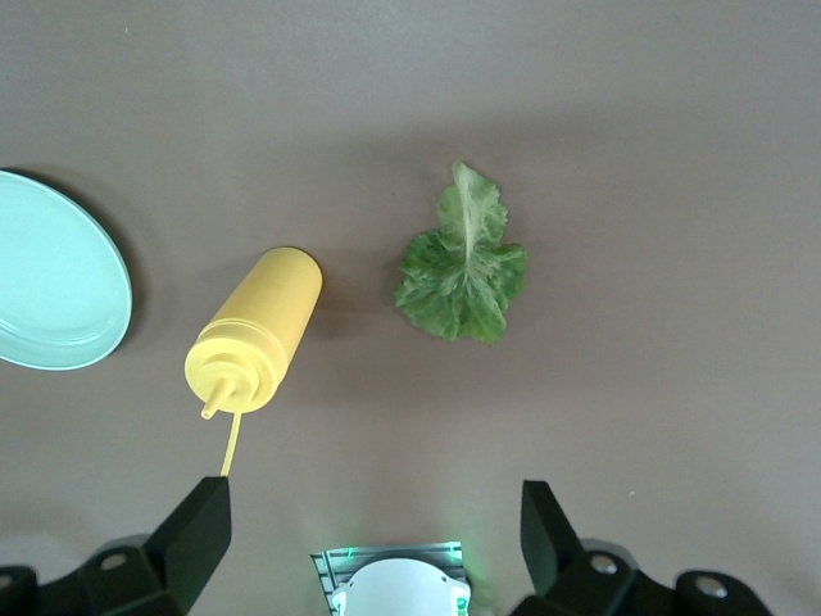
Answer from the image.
<question>Should someone behind the camera, looking the same way, grab the bottle near [237, 362] with their right or left hand if they want to reach across their body?</question>
<answer>Right.</answer>
<question>Which way would a fan aimed from the bottle near [237, 362] at the leaf near [459, 282] push the air, right or left as seen by the camera?</question>
<answer>Right.</answer>
